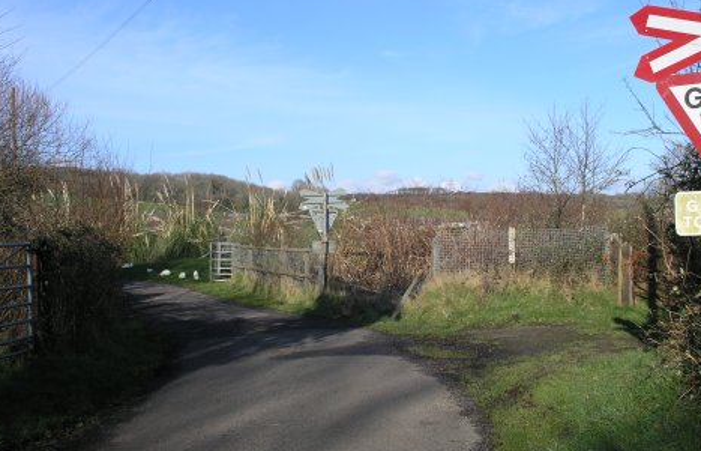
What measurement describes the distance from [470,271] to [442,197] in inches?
528

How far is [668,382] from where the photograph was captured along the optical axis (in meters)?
6.17

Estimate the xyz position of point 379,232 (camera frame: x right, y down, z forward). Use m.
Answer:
(0.85, 0.20, 23.03)

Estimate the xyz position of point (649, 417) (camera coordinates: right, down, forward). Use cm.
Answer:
(228, 146, 584)

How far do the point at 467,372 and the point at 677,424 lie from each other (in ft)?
17.1

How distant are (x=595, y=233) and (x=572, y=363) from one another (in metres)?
9.42

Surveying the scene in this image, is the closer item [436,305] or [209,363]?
[209,363]

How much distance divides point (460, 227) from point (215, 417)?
12613 mm

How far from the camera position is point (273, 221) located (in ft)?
99.6

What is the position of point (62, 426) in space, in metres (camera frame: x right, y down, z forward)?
(-3.03, 2.11, 8.46)

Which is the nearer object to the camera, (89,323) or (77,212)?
(89,323)

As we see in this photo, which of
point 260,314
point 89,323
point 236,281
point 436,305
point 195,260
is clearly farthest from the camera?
point 195,260

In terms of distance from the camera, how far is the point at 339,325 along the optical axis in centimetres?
1803

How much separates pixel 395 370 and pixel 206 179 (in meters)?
40.9

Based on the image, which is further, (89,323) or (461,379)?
(89,323)

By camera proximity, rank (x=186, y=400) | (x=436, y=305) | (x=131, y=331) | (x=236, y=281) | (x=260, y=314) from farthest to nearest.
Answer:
(x=236, y=281) → (x=260, y=314) → (x=436, y=305) → (x=131, y=331) → (x=186, y=400)

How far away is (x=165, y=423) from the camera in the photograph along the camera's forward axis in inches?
329

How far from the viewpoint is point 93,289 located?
12.6 m

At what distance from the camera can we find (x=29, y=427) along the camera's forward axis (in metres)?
8.04

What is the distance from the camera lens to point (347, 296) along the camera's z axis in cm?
2049

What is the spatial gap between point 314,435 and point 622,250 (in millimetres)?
10823

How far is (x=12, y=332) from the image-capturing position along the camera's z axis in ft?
35.0

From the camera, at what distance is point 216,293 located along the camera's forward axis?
27419mm
